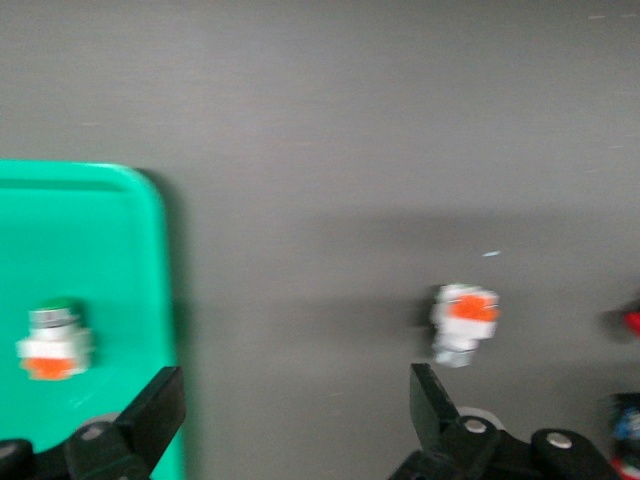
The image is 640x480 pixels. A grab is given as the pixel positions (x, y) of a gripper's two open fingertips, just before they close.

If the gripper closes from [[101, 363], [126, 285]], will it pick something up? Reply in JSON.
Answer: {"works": false, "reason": "slips"}

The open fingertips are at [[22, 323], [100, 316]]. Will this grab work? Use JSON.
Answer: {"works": true}

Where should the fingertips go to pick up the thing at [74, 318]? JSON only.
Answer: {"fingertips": [[31, 333], [99, 331]]}

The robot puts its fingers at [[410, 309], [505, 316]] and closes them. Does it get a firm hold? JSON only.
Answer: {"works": true}

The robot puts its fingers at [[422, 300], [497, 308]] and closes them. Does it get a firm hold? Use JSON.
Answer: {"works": true}

